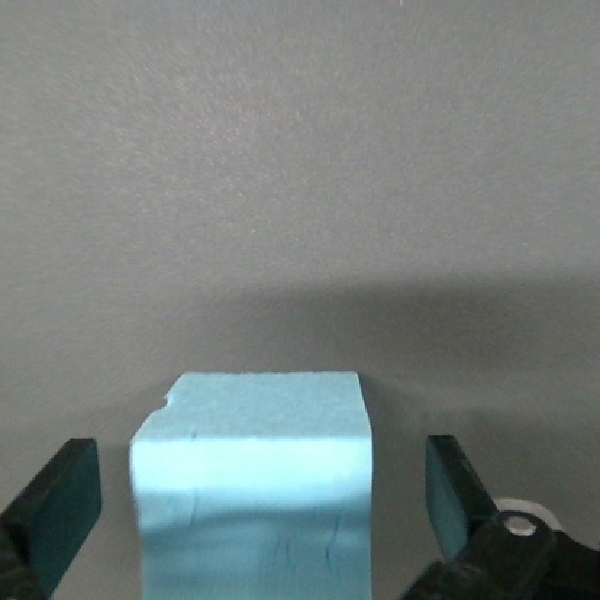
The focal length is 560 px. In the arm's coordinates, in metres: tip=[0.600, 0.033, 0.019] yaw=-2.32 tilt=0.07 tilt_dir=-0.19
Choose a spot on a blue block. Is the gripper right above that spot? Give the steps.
Blue block: at (251, 487)
Going straight down, the gripper lands at: (264, 473)
Offset right in the picture ≈ 0.000 m
Offset up in the picture ≈ 0.011 m, ignoring height (the point only appears below the landing spot because of the viewpoint)
Picture right, in the arm's axes = (cos(yaw), sin(yaw)) = (cos(-2.32), sin(-2.32)) = (-0.681, -0.732)
Picture up, in the arm's axes = (-sin(yaw), cos(yaw)) = (0.732, -0.681)
Move = offset right * picture right + offset up * picture up = 0.000 * (-0.681, -0.732) + 0.011 * (0.732, -0.681) = (0.008, -0.007) m
Target = tip + move = (0.600, 0.033) + (0.008, -0.007) = (0.608, 0.026) m
Distance to move = sqrt(0.008^2 + (-0.007)^2) = 0.011 m
Lined up (within 0.02 m)? 0.011 < 0.02, so yes
